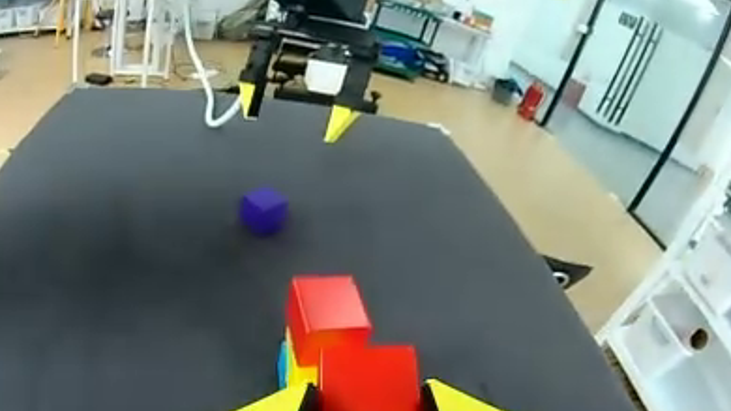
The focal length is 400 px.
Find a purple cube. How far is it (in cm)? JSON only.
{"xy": [265, 209], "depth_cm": 34.6}
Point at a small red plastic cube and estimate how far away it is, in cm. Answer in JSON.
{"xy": [368, 385], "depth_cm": 11.2}
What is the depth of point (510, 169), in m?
2.804
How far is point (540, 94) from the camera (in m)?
4.105
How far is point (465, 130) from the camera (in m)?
3.155
